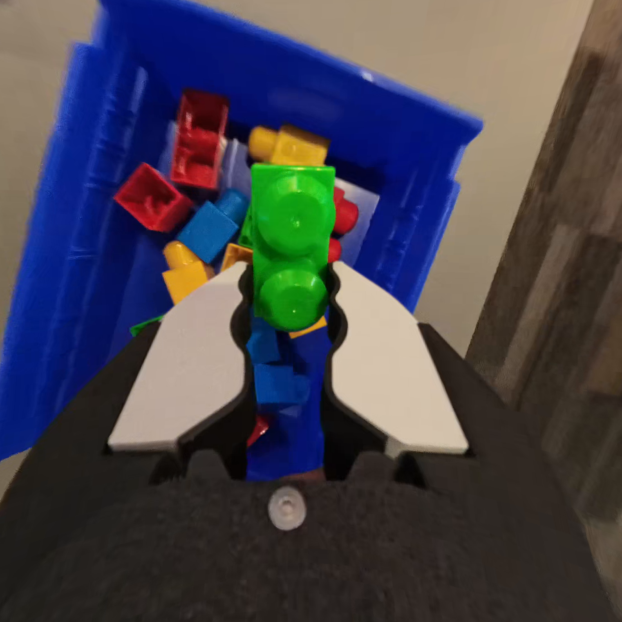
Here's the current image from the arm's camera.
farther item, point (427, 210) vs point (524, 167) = point (524, 167)
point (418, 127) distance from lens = 18 cm
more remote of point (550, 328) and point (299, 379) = point (550, 328)
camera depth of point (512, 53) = 26 cm
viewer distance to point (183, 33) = 16 cm
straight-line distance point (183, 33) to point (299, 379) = 25 cm
